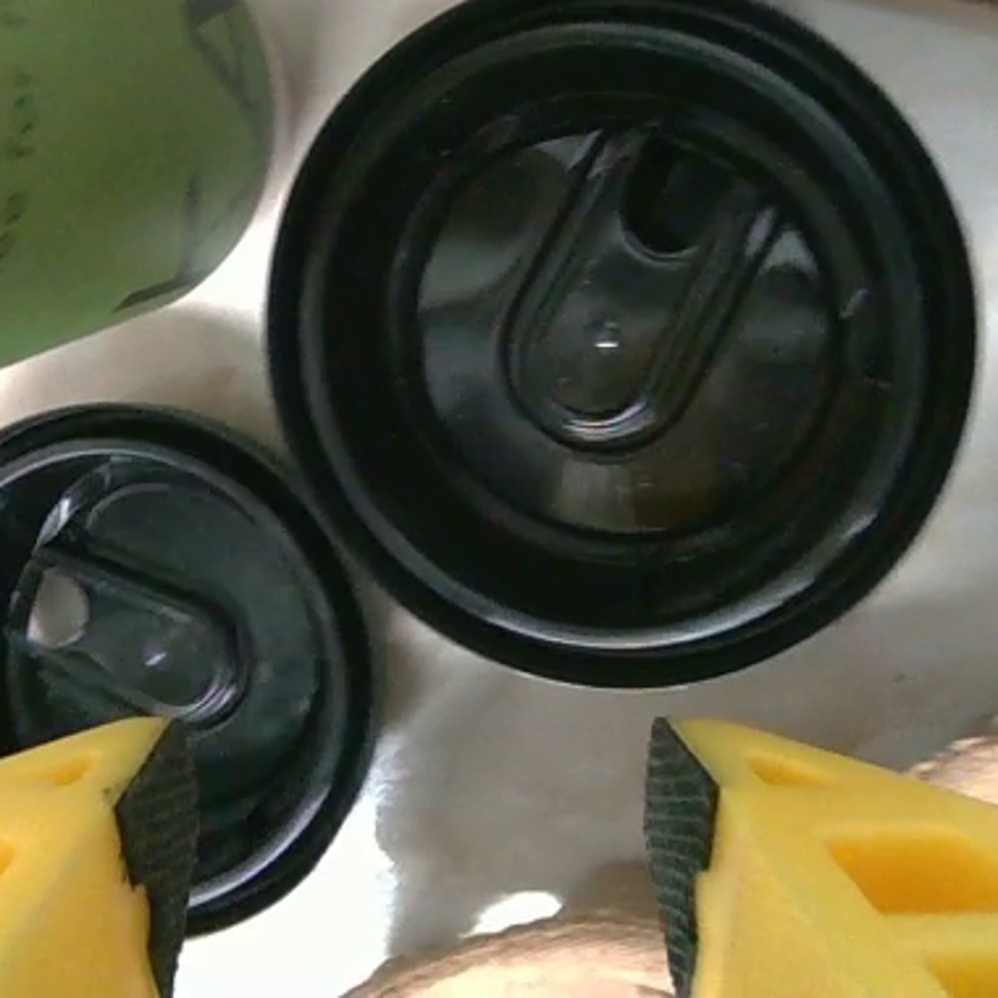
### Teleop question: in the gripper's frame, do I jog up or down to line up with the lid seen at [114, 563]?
For pointing at the lid seen at [114, 563], the required vertical shift in gripper coordinates is down.

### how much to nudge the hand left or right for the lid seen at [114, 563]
For the lid seen at [114, 563]: 5.6 centimetres to the left.

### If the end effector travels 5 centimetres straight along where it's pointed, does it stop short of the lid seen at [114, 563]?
Yep.

